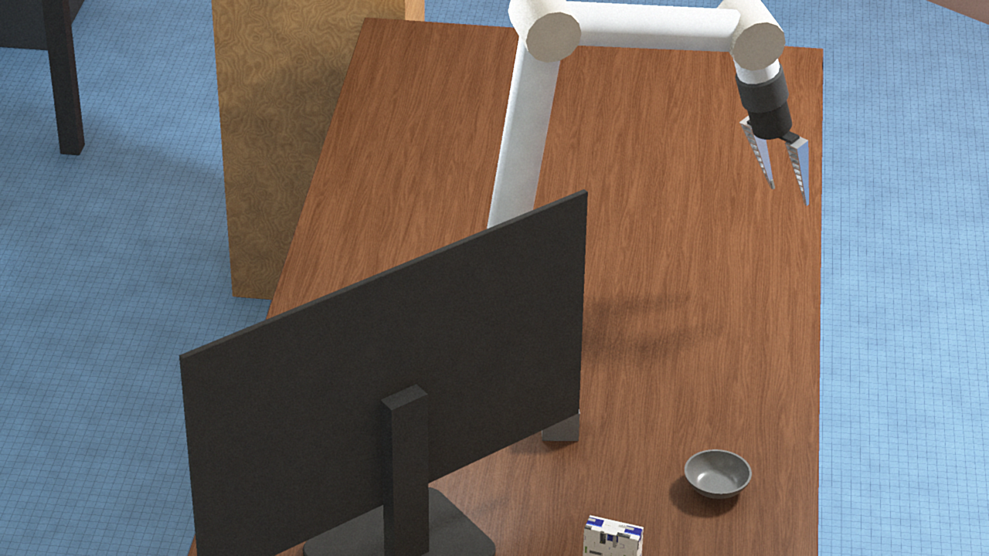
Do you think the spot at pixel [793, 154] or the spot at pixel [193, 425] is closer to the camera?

The spot at pixel [193, 425] is in front.

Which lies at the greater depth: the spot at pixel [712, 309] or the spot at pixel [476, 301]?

The spot at pixel [712, 309] is the farther one.

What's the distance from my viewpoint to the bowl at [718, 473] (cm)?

Roughly 324 centimeters.

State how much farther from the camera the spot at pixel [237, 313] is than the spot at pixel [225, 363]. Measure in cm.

I'd say 195 centimeters.

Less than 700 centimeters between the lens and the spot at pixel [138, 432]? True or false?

true

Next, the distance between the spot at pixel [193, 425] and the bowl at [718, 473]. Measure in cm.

The distance is about 83 centimeters.

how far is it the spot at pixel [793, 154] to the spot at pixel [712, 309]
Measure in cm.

Just about 30 centimeters.

